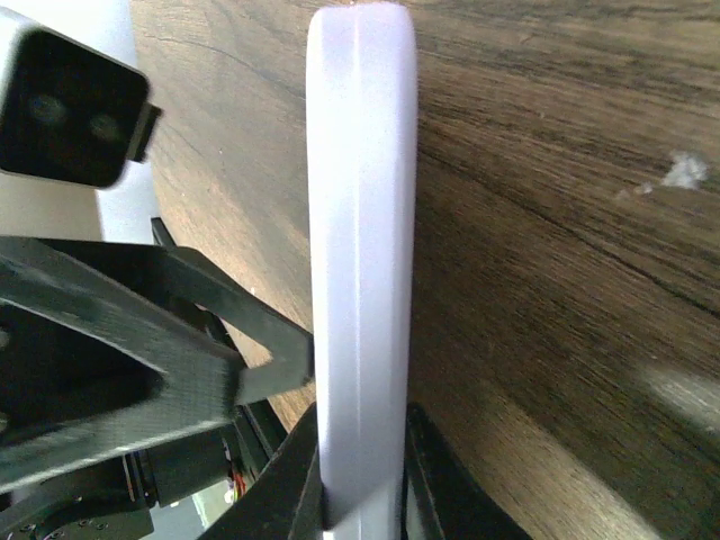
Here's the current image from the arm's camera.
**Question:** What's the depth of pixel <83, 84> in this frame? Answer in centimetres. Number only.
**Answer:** 12.9

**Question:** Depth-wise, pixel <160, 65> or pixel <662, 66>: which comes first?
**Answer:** pixel <662, 66>

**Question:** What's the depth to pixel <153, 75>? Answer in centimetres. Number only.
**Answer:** 35.3

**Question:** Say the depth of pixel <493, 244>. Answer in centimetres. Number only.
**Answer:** 9.5

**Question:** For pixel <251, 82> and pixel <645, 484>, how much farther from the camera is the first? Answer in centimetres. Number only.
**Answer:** 10.9

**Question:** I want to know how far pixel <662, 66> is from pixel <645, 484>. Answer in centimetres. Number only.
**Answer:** 7.0

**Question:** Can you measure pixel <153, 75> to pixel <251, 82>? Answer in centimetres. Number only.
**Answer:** 22.0

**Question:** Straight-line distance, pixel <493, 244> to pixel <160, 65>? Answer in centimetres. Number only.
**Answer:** 32.4

